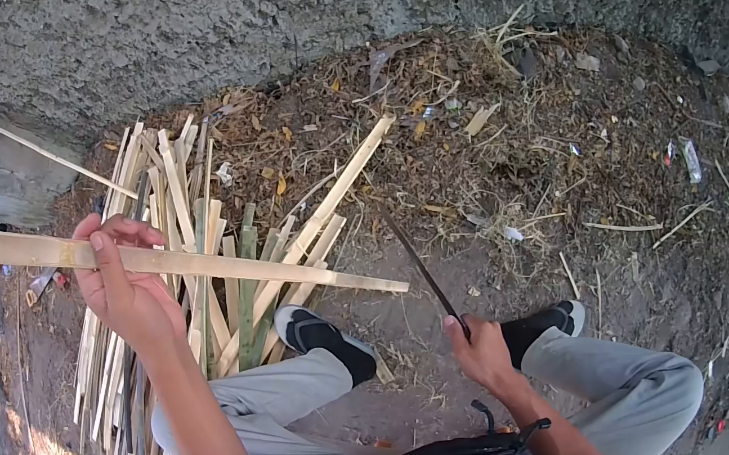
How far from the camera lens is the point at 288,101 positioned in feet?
3.103

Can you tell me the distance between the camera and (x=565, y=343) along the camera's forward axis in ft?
1.761

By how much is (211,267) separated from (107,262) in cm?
13.1

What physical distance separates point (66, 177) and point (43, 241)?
4.011 feet

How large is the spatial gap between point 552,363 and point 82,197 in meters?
1.531

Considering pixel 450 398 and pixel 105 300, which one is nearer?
pixel 105 300

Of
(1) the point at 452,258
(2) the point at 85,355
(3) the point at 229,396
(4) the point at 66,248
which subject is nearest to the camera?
(4) the point at 66,248

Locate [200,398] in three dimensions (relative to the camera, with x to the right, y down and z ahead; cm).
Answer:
(-15.5, 16.7, 28.0)

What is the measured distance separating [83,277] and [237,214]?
2.253 ft

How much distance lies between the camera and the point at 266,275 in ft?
1.352

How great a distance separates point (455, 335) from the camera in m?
0.469

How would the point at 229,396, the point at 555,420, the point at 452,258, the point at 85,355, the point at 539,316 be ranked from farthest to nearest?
1. the point at 85,355
2. the point at 452,258
3. the point at 539,316
4. the point at 229,396
5. the point at 555,420

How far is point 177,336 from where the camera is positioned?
0.269m

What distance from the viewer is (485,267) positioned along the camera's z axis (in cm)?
76.2

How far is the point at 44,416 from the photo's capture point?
931 mm

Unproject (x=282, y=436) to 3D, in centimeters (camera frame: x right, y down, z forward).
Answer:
(-9.9, 27.8, 39.3)

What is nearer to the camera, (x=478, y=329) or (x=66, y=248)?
(x=66, y=248)

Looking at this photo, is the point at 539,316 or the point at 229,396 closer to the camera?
the point at 229,396

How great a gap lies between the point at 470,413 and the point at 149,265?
0.703 m

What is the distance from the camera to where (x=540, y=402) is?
384 millimetres

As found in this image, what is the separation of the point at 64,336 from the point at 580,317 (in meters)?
1.794

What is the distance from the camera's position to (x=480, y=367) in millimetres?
430

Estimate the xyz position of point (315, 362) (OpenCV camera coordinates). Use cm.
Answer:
(-8.9, 26.2, 63.6)
